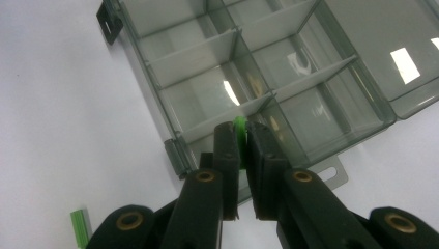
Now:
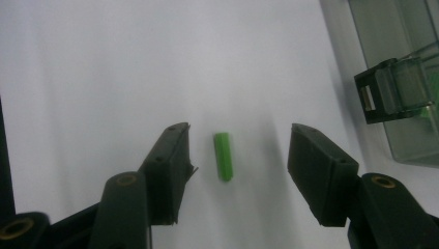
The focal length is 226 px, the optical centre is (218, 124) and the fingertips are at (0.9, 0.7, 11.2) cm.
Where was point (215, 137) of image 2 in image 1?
[72, 215]
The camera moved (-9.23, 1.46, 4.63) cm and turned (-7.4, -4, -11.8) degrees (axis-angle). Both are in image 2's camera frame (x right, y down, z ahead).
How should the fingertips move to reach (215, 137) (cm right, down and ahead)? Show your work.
Same point in image 1: (72, 215)
Lens distortion: small
Without the rotation = (72, 215) rotated by (7.4, 4, 11.8) degrees = (86, 152)
Disparity in x = 86 - 215 = -129 px
Pixels from centre = 86 - 218 = -132 px
Depth = (focal length × move right - pixels from centre × move ahead) / disparity = (226 × (-9.23) - (-132) × 4.63) / (-129) = (-2085.98 - (-611.16)) / (-129) = -1474.82 / (-129) = 11.4 cm
Right of the camera = (x - centre x) × depth / focal length = (215 - 218) × 11.4 / 226 = -0.2 cm
Down from the camera = (y - centre y) × depth / focal length = (137 - 124) × 11.4 / 226 = 0.7 cm
From the fingertips = (right, down, depth) - fingertips = (-0.2, 0.7, 11.4) - (0.9, 0.7, 11.2) = (-1.1, 0.0, 0.2) cm
Between the fingers? yes
